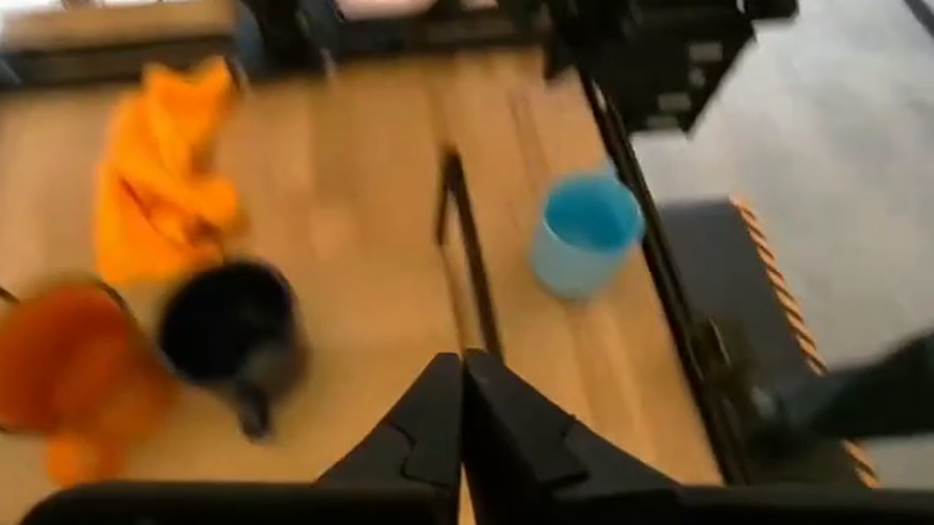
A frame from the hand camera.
Depth of the black mug seen at (x=232, y=343) from the viewer? (in inches) Roughly is fine.
17 inches.

Depth of the bright blue mug seen at (x=595, y=216) from the viewer? (in inches) Roughly is fine.
20 inches.

To grasp the bright blue mug seen at (x=595, y=216), what opening width is needed? (in inches) Roughly is fine.
3 inches.

Whats the length of the bright blue mug seen at (x=595, y=216)
(in inches) Roughly is fine.
4 inches.

What's the 3D distance the black mug seen at (x=232, y=343) to the bright blue mug seen at (x=595, y=216)? (in inches) Roughly is fine.
13 inches.

